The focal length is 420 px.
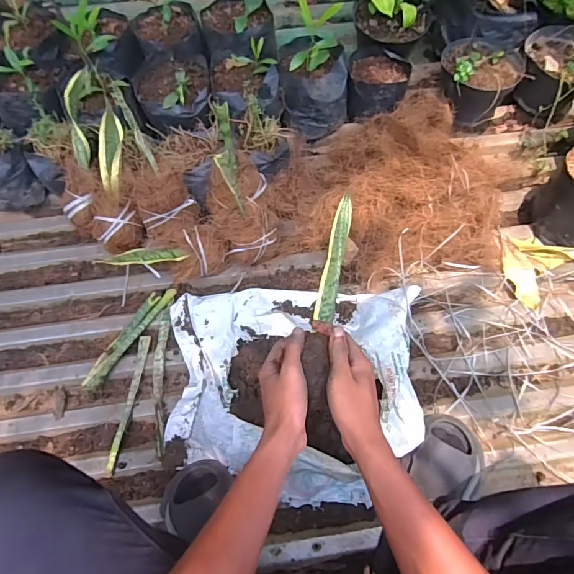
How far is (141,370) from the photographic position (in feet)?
2.493

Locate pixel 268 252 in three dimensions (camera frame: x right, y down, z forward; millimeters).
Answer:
(-36, -66, 815)

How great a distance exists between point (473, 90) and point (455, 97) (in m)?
0.036

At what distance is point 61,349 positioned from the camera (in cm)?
79.0

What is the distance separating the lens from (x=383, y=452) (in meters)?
0.417

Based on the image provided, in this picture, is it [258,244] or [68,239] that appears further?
[68,239]

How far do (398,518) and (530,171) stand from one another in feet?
2.681

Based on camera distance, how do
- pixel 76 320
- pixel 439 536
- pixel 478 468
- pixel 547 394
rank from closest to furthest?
1. pixel 439 536
2. pixel 478 468
3. pixel 547 394
4. pixel 76 320

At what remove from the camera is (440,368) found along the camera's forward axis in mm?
747

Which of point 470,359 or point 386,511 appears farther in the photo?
point 470,359

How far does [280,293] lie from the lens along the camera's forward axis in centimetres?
79.8

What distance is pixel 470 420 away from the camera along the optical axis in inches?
28.11

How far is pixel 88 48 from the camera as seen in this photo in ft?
2.743

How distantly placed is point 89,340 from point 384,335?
541 millimetres

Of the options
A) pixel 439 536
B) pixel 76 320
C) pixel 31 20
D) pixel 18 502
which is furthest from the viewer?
pixel 31 20

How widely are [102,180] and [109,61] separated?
0.277 metres

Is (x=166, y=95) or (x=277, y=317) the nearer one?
(x=277, y=317)

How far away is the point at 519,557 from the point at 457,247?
1.663 feet

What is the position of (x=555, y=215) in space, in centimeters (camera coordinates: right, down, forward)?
(50.0, -13.4, 78.0)

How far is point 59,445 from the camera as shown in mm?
724

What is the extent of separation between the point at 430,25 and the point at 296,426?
1.021 meters

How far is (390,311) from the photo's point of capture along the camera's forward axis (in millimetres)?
735

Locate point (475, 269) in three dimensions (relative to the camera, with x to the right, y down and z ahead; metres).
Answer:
(0.366, -0.035, 0.816)
